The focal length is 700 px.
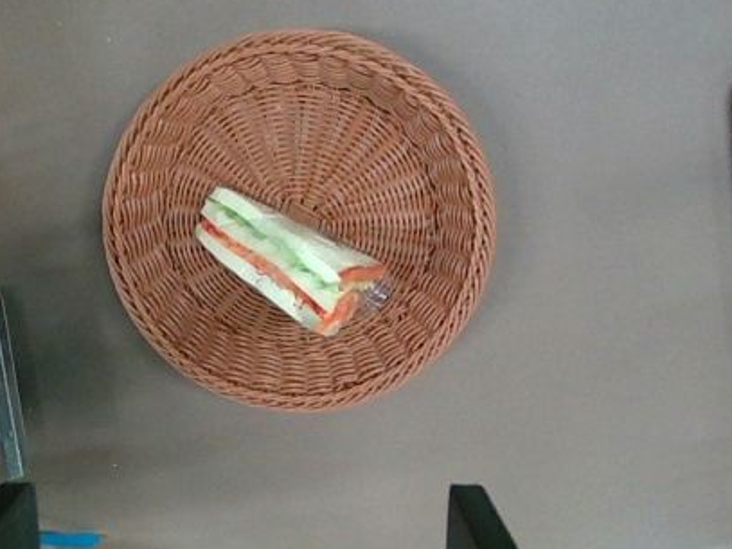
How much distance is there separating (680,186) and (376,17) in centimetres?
27.8

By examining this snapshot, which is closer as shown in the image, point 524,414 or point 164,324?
point 164,324

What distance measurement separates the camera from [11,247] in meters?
0.56

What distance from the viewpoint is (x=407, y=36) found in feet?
1.75

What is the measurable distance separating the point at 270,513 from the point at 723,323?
43.7cm

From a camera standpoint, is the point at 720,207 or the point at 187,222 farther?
the point at 720,207

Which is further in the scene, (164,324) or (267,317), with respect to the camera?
(267,317)

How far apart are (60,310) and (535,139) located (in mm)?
420

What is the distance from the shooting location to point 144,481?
2.098 ft

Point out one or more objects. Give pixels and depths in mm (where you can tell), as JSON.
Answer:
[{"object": "basket", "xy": [299, 220]}, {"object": "sandwich", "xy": [290, 258], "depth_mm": 482}]

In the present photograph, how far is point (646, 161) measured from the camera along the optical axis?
1.883ft

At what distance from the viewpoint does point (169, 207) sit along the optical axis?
548 millimetres

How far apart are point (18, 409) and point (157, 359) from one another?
12.1 cm

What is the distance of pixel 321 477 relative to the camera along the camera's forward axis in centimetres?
64.8

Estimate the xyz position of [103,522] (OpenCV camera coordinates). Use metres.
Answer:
(-0.254, 0.240, 0.651)

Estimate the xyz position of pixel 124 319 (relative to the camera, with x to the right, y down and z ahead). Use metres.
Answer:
(-0.209, 0.039, 0.588)

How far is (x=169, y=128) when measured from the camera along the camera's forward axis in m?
0.51

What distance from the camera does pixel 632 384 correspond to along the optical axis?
63.6cm
